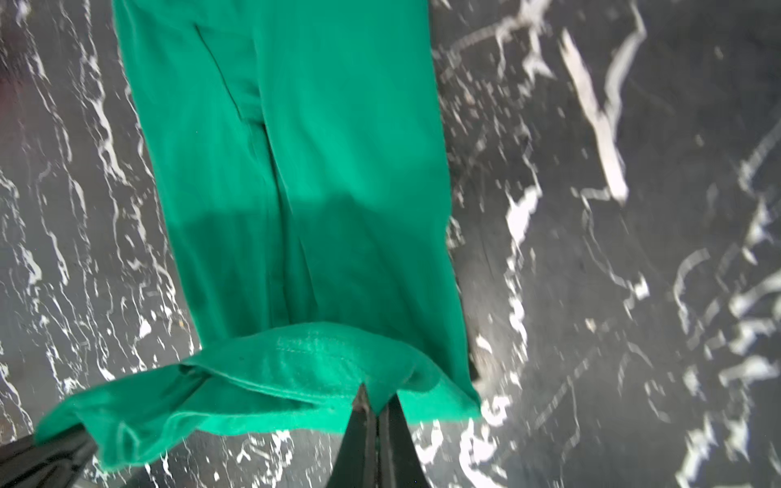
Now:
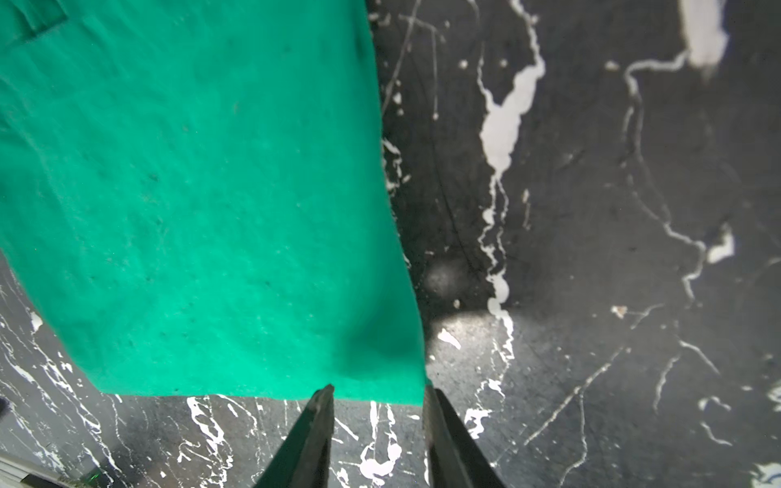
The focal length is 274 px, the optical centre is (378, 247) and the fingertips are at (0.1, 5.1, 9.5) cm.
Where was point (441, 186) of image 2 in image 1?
[483, 246]
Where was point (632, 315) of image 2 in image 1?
[599, 330]
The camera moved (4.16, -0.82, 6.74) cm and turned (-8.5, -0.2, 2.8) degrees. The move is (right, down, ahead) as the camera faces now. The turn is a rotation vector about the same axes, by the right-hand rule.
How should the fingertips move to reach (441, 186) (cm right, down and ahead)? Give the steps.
In image 1: (483, 246)
Lens distortion: small
With the camera's turn undone = (483, 246) rotated by (8.5, 0.2, -2.8) degrees = (484, 200)
Parallax in x = 484 - 441 = 43 px
Pixels from centre = 484 - 378 = 106 px
Depth = (focal length · move right - pixels from centre · move ahead) / parallax = (274 · 4.16 - 106 · 6.74) / 43 = (1139.84 - 714.44) / 43 = 425.4 / 43 = 9.9 cm
Right of the camera = (x - centre x) · depth / focal length = (441 - 378) · 9.9 / 274 = 2.3 cm
Down from the camera = (y - centre y) · depth / focal length = (186 - 247) · 9.9 / 274 = -2.2 cm
From the fingertips = (right, down, depth) - fingertips = (2.3, -2.2, 9.9) - (0.1, 5.1, 9.5) = (2.2, -7.3, 0.4) cm
Between the fingers? no
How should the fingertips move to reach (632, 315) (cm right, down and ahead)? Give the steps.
In image 1: (599, 330)
Lens distortion: small, but non-square pixels can throw off triangulation
Depth by eye ≈ 9.5 cm
Right of the camera ≈ 8.8 cm
Down from the camera ≈ 2.2 cm
From the fingertips = (right, down, depth) - fingertips = (8.8, 2.2, 9.5) - (0.1, 5.1, 9.5) = (8.7, -2.9, 0.0) cm
Between the fingers? no
